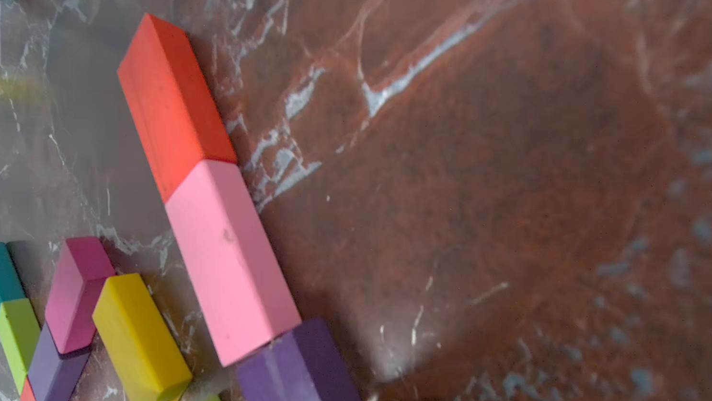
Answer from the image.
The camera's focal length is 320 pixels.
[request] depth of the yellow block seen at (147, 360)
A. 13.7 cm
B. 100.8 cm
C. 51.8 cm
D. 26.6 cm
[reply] A
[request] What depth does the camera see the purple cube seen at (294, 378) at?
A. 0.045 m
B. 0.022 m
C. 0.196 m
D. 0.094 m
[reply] D
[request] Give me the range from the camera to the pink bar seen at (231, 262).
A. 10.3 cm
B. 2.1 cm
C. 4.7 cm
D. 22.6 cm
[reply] A
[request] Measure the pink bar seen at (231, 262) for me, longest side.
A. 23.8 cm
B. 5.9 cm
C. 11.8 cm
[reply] B
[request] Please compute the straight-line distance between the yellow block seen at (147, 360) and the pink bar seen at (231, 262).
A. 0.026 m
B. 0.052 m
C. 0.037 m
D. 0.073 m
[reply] D
